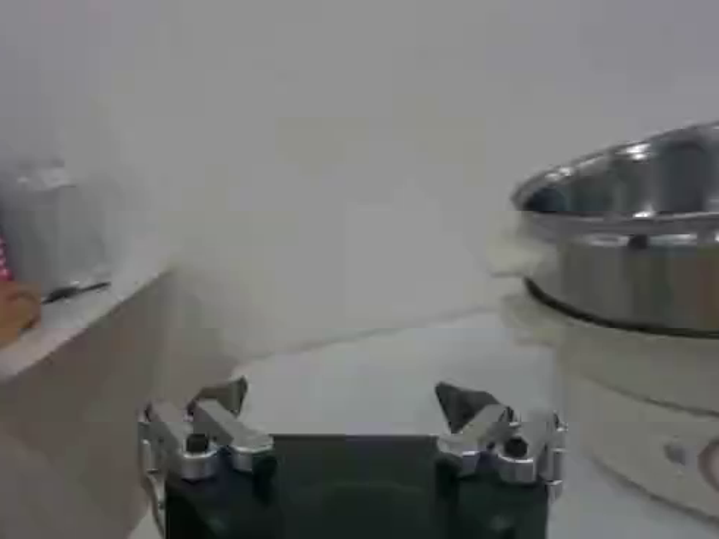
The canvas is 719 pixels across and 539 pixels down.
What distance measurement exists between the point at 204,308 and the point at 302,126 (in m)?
0.353

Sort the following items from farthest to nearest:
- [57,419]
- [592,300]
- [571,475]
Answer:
[57,419]
[571,475]
[592,300]

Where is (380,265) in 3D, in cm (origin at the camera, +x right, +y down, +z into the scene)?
(3.0, -0.6, 76.9)

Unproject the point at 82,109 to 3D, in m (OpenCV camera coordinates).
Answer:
(-0.436, -0.253, 0.722)

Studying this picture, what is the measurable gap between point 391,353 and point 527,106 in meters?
0.390

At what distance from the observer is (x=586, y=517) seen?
1.243 feet

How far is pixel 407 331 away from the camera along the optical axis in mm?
765

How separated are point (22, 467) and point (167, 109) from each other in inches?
32.48

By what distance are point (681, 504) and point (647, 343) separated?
136mm

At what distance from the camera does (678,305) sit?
0.294 m

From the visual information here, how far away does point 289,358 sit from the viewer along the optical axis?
807 millimetres

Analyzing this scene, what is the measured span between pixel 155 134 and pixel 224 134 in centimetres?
11.2

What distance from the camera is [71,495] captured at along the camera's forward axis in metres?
0.978

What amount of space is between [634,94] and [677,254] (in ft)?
1.538

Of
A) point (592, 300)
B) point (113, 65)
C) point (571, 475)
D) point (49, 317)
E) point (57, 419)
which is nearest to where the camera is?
point (592, 300)

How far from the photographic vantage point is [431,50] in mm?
658

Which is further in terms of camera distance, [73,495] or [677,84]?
[73,495]

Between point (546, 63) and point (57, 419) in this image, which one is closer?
point (546, 63)

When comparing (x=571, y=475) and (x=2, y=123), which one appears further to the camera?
(x=2, y=123)

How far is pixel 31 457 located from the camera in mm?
948

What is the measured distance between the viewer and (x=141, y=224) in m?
0.779

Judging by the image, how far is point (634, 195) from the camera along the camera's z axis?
0.503m

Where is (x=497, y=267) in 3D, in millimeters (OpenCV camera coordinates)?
(101, -2, 367)
